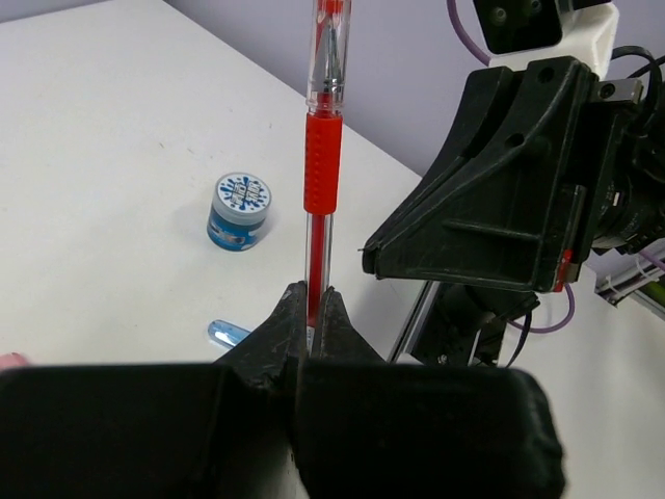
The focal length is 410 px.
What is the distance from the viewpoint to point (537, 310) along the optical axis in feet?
2.06

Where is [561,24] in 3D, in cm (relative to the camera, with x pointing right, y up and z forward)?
(10.9, 10.9, 19.3)

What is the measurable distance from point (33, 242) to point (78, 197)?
0.240 ft

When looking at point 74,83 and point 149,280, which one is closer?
point 149,280

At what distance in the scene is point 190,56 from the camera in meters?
0.68

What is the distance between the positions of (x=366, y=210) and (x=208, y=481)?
58.6 cm

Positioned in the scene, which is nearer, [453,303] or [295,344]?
[295,344]

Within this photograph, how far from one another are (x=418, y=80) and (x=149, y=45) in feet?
1.46

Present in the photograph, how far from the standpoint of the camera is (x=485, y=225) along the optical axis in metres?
0.17

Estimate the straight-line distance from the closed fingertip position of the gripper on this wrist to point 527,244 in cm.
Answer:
9.9

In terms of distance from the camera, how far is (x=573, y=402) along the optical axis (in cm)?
54.6

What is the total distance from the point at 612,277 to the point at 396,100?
1.603 feet

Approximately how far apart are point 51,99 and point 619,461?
2.843 ft

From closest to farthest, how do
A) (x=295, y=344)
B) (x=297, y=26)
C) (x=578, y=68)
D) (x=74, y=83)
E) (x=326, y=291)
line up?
(x=295, y=344) → (x=326, y=291) → (x=578, y=68) → (x=74, y=83) → (x=297, y=26)

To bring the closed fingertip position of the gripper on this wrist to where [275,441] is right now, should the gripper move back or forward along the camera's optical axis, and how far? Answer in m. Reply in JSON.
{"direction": "back", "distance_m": 0.089}

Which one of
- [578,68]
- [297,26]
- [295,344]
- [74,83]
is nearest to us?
[295,344]

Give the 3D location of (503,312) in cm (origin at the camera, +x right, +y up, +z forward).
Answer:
(19.1, -6.6, 45.3)

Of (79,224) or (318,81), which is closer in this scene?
(318,81)

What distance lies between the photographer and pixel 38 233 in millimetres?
414

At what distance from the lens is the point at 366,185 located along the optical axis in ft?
2.14

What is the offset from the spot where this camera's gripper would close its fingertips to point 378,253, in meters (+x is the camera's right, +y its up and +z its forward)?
(0.023, 0.017, 0.003)

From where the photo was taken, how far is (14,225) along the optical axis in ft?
1.34

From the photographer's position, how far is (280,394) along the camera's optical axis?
0.06 metres

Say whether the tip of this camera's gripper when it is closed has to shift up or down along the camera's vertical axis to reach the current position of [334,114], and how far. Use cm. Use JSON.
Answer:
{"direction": "up", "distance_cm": 5.5}

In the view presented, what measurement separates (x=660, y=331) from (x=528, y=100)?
76.8 cm

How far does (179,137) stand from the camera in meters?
0.56

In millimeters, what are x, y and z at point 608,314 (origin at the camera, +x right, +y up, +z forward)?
(472, -105, 691)
